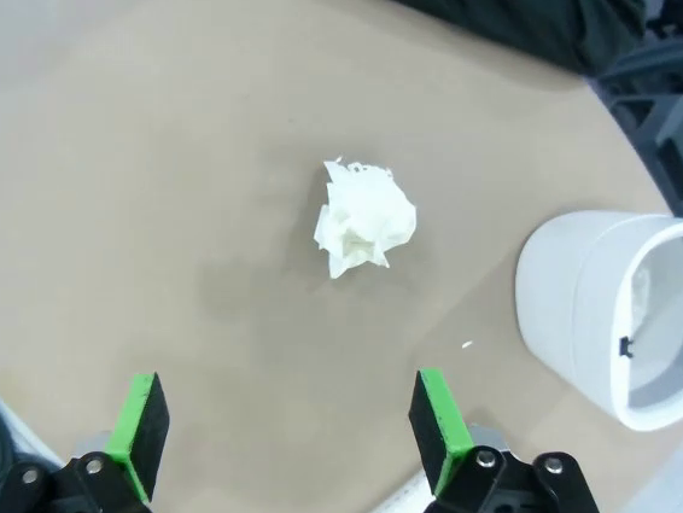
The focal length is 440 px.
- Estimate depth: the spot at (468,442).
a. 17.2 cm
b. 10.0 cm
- b
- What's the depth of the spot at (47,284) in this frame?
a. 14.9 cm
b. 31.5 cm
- b
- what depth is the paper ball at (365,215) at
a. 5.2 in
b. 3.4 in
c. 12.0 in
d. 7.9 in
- c
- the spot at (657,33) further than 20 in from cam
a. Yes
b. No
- a
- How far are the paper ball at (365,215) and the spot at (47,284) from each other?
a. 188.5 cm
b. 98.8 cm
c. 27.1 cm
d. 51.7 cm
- c
